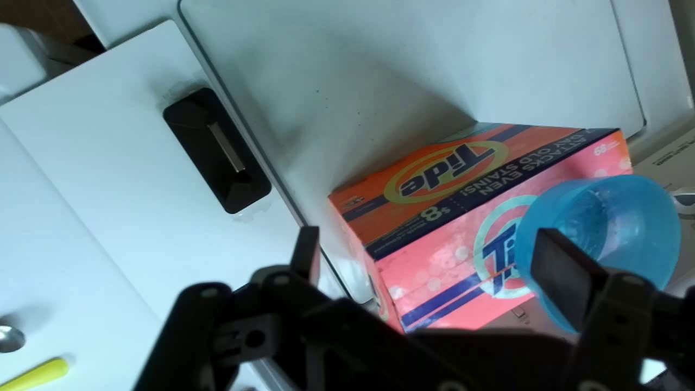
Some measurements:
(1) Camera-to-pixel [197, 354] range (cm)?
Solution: 8.5 cm
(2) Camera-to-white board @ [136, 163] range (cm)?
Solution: 44.6 cm
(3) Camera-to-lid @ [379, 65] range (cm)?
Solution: 48.6 cm
